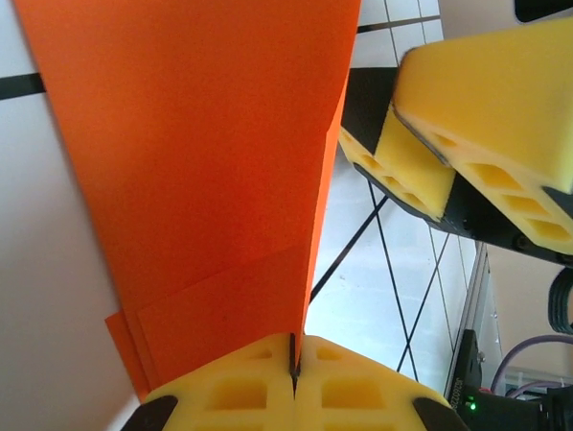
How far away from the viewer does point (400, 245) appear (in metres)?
0.257

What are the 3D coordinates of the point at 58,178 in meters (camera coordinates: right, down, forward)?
(-0.049, -0.008, 0.082)

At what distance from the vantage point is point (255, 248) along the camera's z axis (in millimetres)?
116

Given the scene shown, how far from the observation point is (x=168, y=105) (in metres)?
0.099

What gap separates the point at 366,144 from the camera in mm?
125

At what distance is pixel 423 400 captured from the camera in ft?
0.203

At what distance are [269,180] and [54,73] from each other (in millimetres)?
60

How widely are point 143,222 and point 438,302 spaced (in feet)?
0.983

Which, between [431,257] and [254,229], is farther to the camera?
[431,257]

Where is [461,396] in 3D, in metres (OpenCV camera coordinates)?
(0.162, 0.168, 0.347)

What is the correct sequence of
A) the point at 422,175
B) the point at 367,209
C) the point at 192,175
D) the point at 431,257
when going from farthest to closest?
the point at 431,257, the point at 367,209, the point at 422,175, the point at 192,175

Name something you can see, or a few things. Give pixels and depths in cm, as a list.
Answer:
- orange paper (205,128): 10.6 cm

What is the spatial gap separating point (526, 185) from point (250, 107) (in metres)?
0.074

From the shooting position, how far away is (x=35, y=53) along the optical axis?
0.258 ft

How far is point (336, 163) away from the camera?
187 millimetres

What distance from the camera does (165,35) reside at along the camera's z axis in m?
0.098

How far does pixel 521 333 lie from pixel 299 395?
27.44 inches

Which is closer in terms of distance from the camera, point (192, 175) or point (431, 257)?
point (192, 175)
